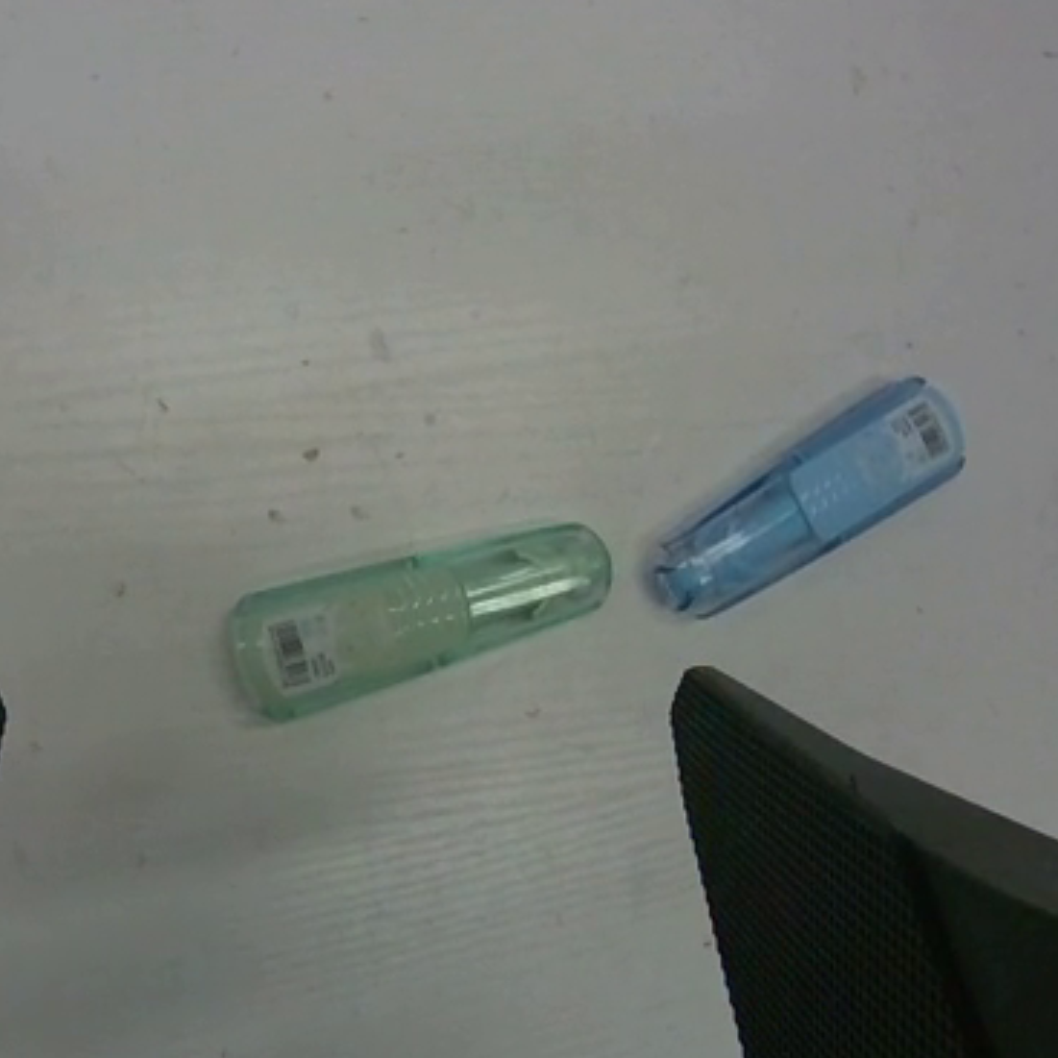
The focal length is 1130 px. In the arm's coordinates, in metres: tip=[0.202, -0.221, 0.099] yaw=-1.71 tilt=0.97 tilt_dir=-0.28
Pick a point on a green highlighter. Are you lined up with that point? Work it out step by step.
Green highlighter: pixel (324, 641)
Going straight down, the gripper lands at: (249, 733)
Error right in the image ≈ 0.013 m
Error up in the image ≈ 0.019 m
Image right, in the arm's axes = (cos(yaw), sin(yaw)) = (cos(-1.71), sin(-1.71)) = (-0.139, -0.990)
Image up, in the arm's axes = (-sin(yaw), cos(yaw)) = (0.990, -0.139)
Move = error right * image right + error up * image up = 0.013 * (-0.139, -0.990) + 0.019 * (0.990, -0.139) = (0.017, -0.016) m
New position = tip + move = (0.202, -0.221) + (0.017, -0.016) = (0.219, -0.237) m
Distance to move = sqrt(0.017^2 + (-0.016)^2) = 0.023 m
Lined up (within 0.02 m)? 0.023 >= 0.02, so no
